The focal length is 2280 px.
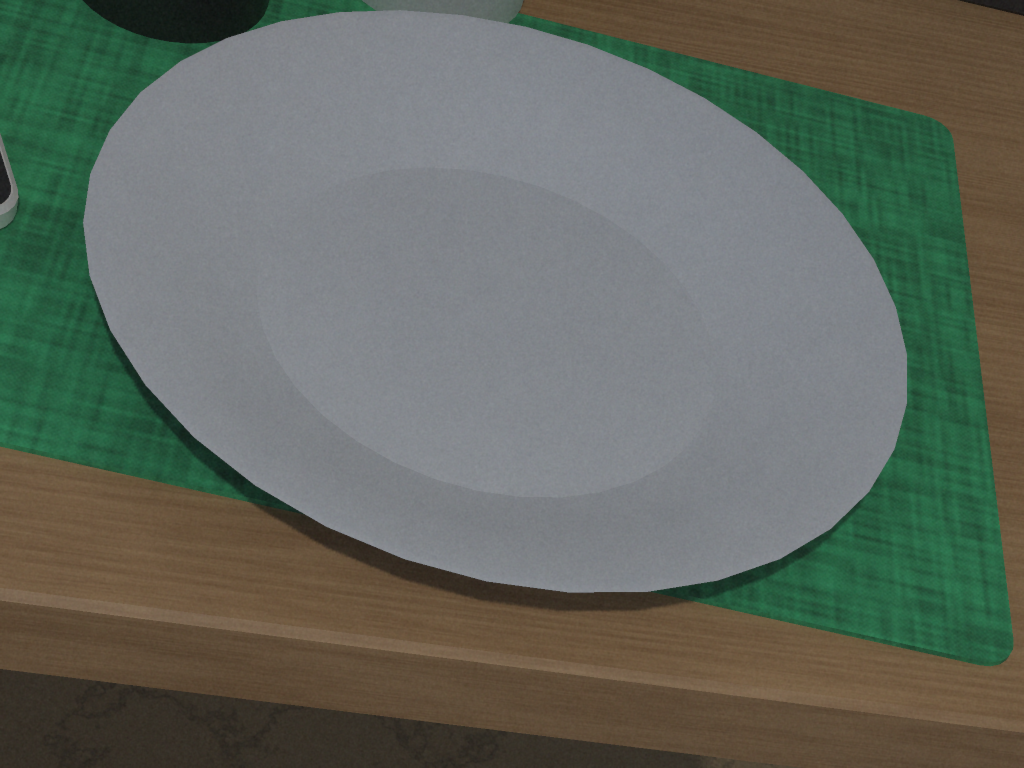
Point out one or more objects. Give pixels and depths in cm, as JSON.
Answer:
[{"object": "plate", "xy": [495, 301], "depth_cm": 61.2}]

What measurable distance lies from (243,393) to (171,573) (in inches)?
2.05

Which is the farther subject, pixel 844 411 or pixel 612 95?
pixel 612 95

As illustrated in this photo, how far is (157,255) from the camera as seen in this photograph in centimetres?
57.5

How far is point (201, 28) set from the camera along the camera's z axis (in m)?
0.663

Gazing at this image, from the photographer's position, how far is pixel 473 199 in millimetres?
640

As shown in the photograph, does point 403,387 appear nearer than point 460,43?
Yes

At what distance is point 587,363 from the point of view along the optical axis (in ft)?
1.979

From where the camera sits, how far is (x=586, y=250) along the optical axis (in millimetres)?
637

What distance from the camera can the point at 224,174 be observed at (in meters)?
0.610

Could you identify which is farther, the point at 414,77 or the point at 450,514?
the point at 414,77

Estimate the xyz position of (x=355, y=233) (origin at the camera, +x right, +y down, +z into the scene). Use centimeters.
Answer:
(-4.2, -4.1, 61.7)

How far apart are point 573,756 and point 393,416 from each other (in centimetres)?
83.0

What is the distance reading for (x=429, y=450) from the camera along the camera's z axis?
566 millimetres

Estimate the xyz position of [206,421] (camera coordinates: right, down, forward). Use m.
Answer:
(-0.071, 0.009, 0.529)

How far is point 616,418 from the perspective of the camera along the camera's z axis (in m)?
0.591

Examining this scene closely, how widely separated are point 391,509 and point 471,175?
14.5cm

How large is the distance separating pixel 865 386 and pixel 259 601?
17.5 cm
